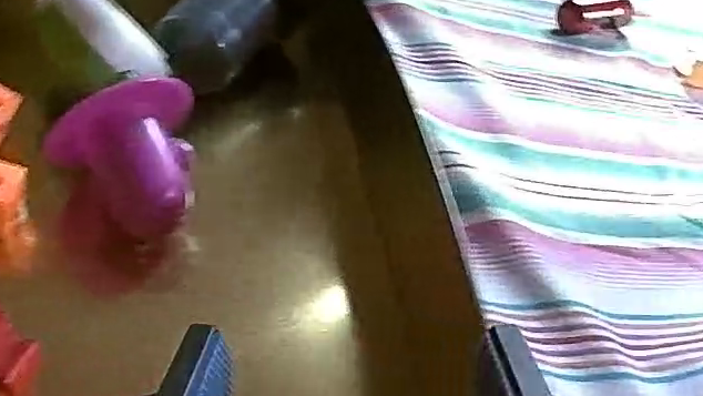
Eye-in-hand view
Which image half, right or left, should the arm drop a lid in so it is on the other side from the magenta toy?
right
If the magenta toy must end up exactly halfway across the photo, which way does it travel, left or right?
right
